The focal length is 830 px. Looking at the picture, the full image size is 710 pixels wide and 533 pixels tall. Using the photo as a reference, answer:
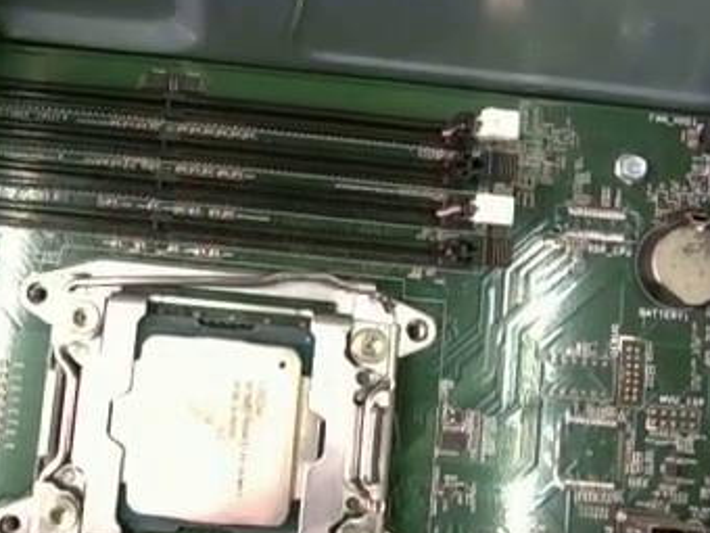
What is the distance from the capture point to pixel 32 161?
0.644 ft

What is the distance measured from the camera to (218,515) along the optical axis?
192 millimetres

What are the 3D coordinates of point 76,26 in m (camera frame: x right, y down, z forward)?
(-0.070, -0.061, 0.199)

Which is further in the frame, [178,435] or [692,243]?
[692,243]

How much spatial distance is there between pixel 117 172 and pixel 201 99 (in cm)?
2.8

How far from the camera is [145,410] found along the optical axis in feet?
0.628

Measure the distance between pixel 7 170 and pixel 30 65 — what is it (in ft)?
0.091

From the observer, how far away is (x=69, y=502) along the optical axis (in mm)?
187

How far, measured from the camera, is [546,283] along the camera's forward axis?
217 mm

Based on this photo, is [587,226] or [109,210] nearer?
[109,210]

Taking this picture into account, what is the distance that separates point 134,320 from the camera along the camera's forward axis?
19.3cm

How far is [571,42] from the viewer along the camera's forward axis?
0.191m

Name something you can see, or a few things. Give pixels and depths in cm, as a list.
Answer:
- motherboard [577, 352]: 21.6 cm

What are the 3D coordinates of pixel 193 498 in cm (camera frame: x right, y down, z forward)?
(-3.8, 5.4, 19.1)

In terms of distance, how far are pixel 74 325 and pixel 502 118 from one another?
113 mm

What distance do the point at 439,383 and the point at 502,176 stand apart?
0.053 meters

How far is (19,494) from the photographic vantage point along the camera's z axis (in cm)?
19.1
